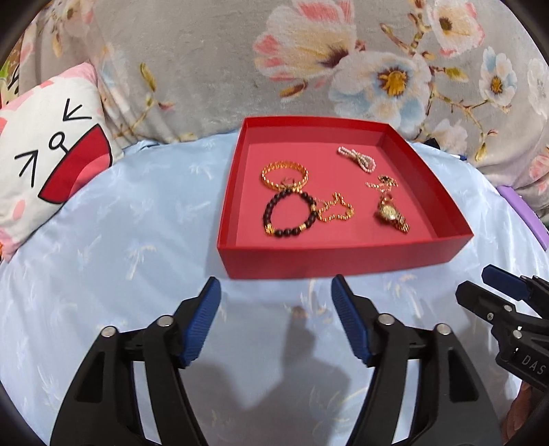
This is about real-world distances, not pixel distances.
- range the point at (156,249) to the point at (227,237): 91 millimeters.
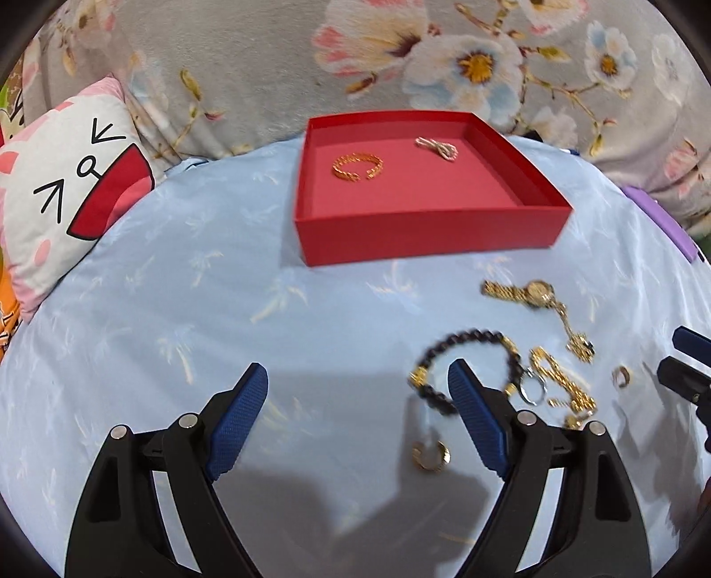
- range the point at (375,229) to the point at (346,246): 26 millimeters.
